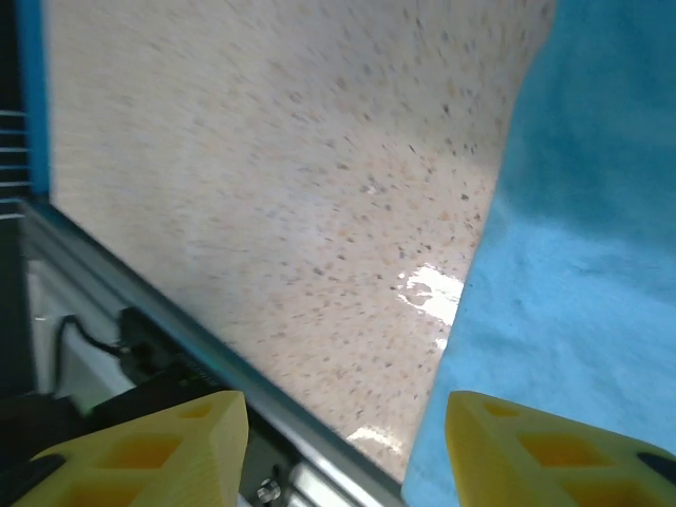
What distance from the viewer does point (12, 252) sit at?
0.465 m

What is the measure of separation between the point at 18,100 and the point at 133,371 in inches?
11.70

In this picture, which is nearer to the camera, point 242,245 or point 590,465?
point 590,465

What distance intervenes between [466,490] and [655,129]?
0.390 feet

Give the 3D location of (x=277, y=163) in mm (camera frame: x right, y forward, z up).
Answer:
(-33, 220, 50)

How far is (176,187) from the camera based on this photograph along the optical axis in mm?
277

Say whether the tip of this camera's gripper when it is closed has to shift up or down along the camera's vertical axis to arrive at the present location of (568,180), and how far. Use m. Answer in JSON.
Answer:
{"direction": "up", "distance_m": 0.061}

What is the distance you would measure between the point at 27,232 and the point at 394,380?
0.455m

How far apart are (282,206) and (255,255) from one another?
0.038 meters

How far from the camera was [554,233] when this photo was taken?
148 millimetres

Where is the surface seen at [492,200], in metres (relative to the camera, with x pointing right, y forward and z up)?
(0.059, 0.159, 0.022)

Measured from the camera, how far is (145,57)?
26.8 cm

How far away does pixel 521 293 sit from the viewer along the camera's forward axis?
0.527ft

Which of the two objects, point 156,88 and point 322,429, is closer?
point 322,429

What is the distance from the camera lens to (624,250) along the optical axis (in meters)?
0.135

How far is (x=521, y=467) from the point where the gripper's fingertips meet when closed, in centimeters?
4.2

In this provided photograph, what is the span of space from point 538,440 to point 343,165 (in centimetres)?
15.0

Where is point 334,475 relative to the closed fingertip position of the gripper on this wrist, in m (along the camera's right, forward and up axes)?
(-0.005, 0.152, -0.096)

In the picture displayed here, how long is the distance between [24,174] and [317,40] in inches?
16.18

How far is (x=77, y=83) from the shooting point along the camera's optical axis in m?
0.325

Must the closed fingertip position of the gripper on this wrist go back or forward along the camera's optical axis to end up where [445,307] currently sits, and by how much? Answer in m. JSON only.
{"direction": "forward", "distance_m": 0.088}

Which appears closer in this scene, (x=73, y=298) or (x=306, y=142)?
(x=306, y=142)

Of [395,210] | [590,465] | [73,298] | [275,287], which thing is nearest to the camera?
[590,465]

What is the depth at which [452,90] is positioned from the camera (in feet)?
0.524

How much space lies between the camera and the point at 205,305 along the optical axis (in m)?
0.285

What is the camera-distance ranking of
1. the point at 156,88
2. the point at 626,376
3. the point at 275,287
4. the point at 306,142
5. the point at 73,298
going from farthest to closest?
the point at 73,298
the point at 156,88
the point at 275,287
the point at 306,142
the point at 626,376

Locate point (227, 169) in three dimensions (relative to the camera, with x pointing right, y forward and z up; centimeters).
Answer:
(-6.6, 24.3, 5.2)
